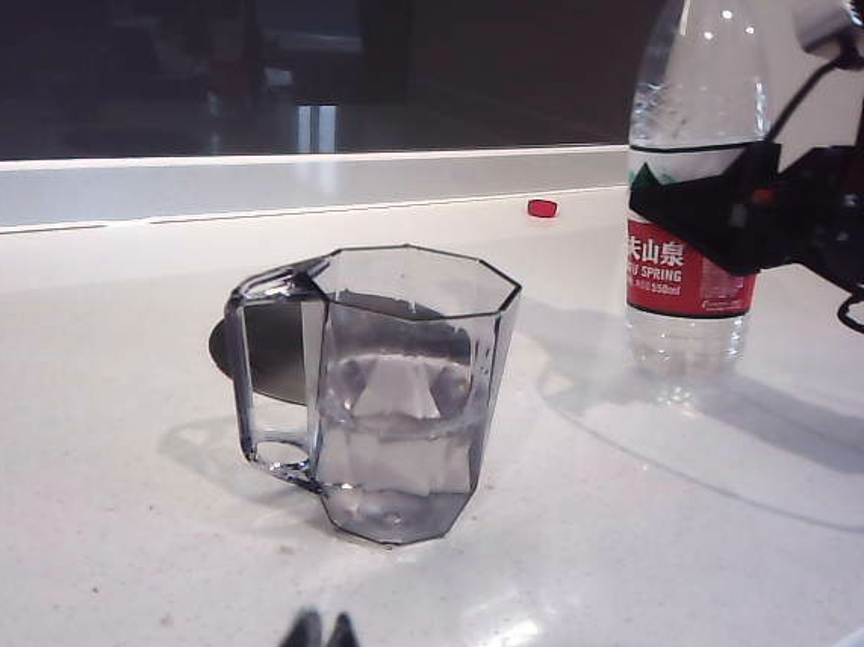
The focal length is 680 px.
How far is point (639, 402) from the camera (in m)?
0.400
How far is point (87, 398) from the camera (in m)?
0.357
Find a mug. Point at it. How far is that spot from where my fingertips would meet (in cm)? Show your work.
Where the fingertips would meet: pixel (325, 638), depth: about 9.5 cm
Mug: pixel (388, 395), depth: about 24.4 cm
Forward = object depth - fingertip depth = 24.4 - 9.5 = 14.9 cm
Right of the fingertips: about 0.8 cm
Down from the fingertips: about -2.6 cm
Total distance = sqrt(forward^2 + right^2 + down^2) = sqrt(14.9^2 + 0.8^2 + (-2.6)^2) = 15.1 cm
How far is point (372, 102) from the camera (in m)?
0.741
